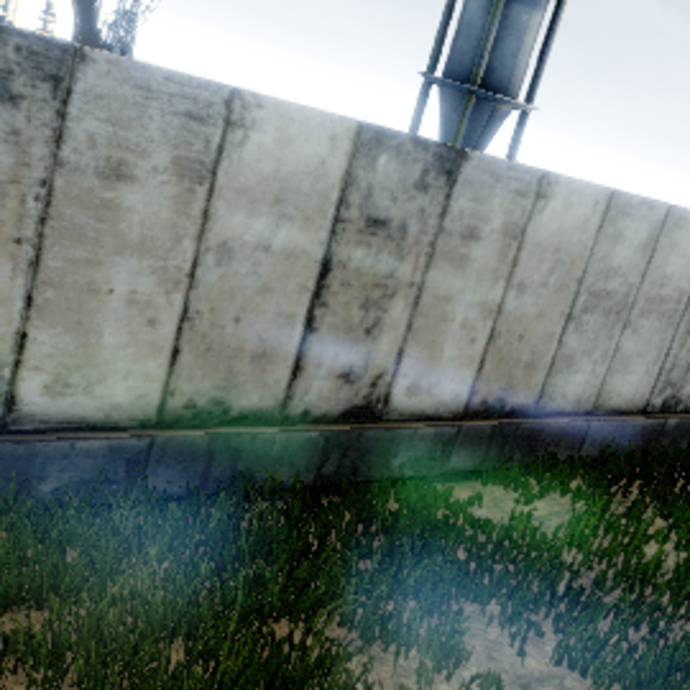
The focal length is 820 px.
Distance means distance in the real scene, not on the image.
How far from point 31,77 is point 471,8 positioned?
92.3 ft

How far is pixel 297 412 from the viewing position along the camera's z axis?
8.02 metres

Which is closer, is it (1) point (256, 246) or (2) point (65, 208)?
(2) point (65, 208)

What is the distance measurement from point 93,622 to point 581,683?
394 cm

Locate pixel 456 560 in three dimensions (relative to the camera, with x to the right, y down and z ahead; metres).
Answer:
(1.04, 1.97, 7.55)

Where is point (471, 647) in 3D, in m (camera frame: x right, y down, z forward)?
(1.08, 2.52, 6.90)

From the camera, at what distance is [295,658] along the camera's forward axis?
6.25 meters

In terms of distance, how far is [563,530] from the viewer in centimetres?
937

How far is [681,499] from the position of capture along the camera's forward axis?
33.6 feet

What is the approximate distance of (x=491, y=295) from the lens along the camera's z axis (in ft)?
28.9

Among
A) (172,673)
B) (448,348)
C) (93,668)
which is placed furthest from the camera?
(448,348)

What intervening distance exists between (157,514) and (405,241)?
334cm

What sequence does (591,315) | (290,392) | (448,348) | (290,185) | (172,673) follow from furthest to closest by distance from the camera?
1. (591,315)
2. (448,348)
3. (290,392)
4. (290,185)
5. (172,673)

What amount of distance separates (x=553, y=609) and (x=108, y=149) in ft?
18.6

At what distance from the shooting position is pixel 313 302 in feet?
24.8

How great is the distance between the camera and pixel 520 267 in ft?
29.2

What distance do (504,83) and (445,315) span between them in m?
24.8

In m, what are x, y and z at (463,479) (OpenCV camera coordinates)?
(1.47, 1.62, 9.95)

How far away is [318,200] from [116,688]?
4063 millimetres

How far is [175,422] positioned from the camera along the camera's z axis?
731 cm

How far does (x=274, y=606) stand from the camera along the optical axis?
6376 mm

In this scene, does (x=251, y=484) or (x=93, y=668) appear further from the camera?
(x=251, y=484)
